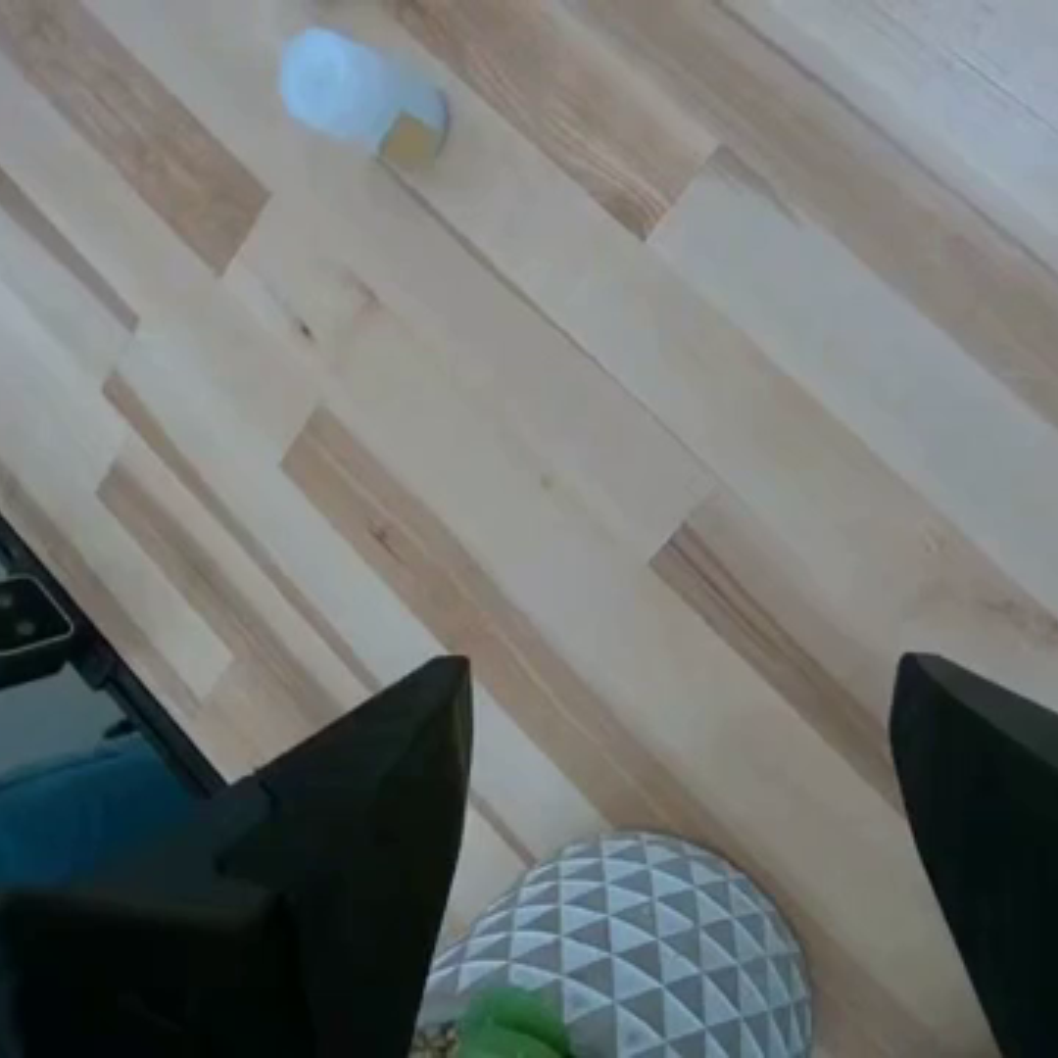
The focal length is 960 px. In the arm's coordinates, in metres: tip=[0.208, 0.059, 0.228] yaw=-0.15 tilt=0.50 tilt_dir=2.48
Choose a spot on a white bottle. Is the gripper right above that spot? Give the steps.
White bottle: pixel (357, 92)
Where the gripper would land: (936, 517)
Gap right in the picture: about -0.185 m
Gap up in the picture: about 0.142 m
Picture right, in the arm's axes = (cos(yaw), sin(yaw)) = (cos(-0.15), sin(-0.15)) = (0.989, -0.149)
Picture up, in the arm's axes = (-sin(yaw), cos(yaw)) = (0.149, 0.989)
Move = gap right * picture right + gap up * picture up = -0.185 * (0.989, -0.149) + 0.142 * (0.149, 0.989) = (-0.162, 0.168) m
Goal = tip + move = (0.208, 0.059) + (-0.162, 0.168) = (0.046, 0.227) m
Length of the move = sqrt((-0.162)^2 + 0.168^2) = 0.233 m
Lined up (within 0.02 m)? 0.233 >= 0.02, so no
